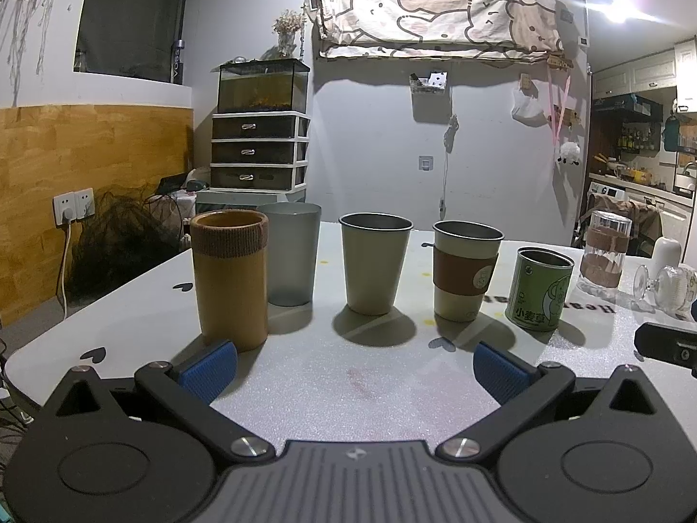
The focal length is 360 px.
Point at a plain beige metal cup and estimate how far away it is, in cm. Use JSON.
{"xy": [374, 264], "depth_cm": 35.7}
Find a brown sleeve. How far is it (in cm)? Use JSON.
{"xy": [466, 276], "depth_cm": 34.9}
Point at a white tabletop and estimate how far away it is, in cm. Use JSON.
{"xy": [356, 384], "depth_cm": 26.8}
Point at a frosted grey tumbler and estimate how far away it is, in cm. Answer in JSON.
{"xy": [290, 259], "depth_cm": 37.2}
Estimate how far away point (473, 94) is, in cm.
111.5
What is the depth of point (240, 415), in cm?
22.3
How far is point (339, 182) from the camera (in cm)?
129.6
